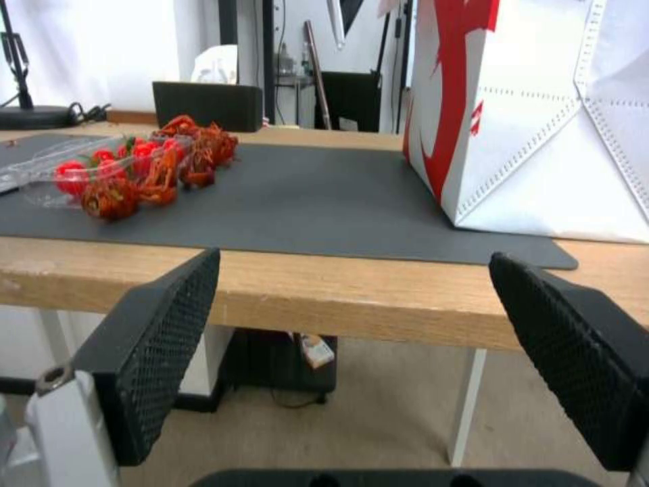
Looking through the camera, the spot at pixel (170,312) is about 8.7 centimeters away.
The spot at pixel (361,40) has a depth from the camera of 260.2 centimeters.
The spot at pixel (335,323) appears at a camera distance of 21.9 centimeters.
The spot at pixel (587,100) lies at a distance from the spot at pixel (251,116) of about 63.3 centimeters.
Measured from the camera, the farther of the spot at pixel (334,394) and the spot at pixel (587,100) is the spot at pixel (334,394).
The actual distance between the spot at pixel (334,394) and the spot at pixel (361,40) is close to 214.0 centimeters.
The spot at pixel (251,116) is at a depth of 75.6 centimeters.
